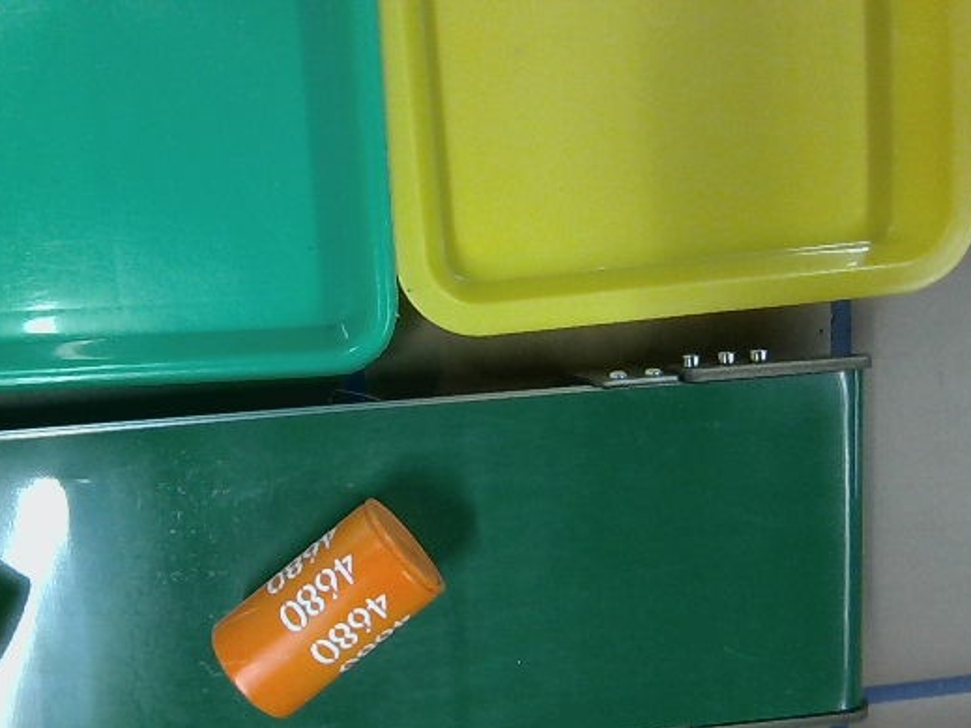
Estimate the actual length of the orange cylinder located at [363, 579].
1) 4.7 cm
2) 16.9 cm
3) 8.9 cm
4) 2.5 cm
3
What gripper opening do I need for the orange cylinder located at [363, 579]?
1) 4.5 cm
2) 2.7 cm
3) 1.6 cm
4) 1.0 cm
1
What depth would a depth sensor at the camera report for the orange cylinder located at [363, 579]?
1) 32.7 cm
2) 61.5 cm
1
